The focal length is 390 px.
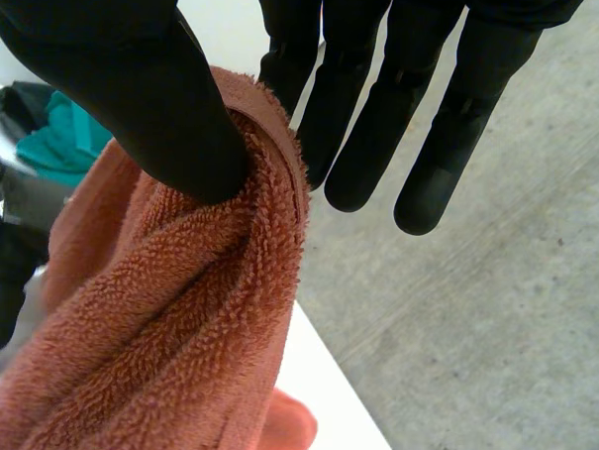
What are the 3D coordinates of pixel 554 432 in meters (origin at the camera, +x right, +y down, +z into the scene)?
(0.364, 0.295, 0.554)

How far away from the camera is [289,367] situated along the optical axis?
623 millimetres

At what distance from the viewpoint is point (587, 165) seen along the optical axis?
1.942 feet

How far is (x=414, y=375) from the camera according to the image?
671 mm

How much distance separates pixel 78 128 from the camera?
1.745ft

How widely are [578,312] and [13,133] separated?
0.839 metres

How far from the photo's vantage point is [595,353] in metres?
0.547

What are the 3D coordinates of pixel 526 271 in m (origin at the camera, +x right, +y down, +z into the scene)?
(0.356, 0.072, 0.610)

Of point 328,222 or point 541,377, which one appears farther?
point 328,222

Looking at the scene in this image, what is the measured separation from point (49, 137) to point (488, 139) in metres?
0.684

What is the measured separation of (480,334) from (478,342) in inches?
0.52

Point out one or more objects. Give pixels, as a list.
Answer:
- bunched orange towel [183,364]

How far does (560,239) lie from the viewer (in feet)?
1.945

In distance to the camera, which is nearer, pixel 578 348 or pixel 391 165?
pixel 578 348

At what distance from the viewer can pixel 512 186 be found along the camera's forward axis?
0.642m

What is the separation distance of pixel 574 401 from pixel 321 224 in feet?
1.663

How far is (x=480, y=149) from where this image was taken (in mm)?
681

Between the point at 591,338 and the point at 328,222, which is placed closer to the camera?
the point at 591,338
